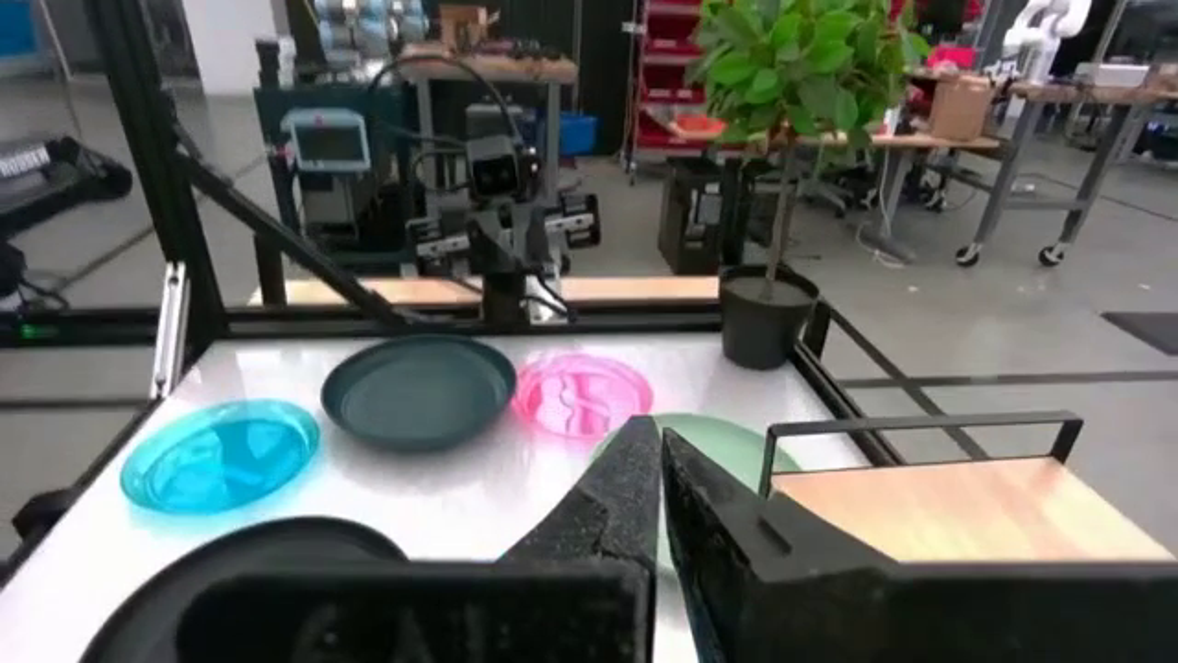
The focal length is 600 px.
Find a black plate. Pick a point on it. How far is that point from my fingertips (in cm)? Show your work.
Where the fingertips would meet: pixel (650, 436), depth ≈ 10.9 cm
Black plate: pixel (418, 393), depth ≈ 63.7 cm
Forward = object depth - fingertip depth = 63.7 - 10.9 = 52.8 cm
Right of the fingertips ≈ -19.6 cm
Down from the fingertips ≈ 4.4 cm
Total distance = √(forward² + right² + down²) = √(52.8² + (-19.6)² + 4.4²) = 56.5 cm
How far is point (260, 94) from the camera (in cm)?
258.2
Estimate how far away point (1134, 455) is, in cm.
197.2
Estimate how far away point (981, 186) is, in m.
3.493
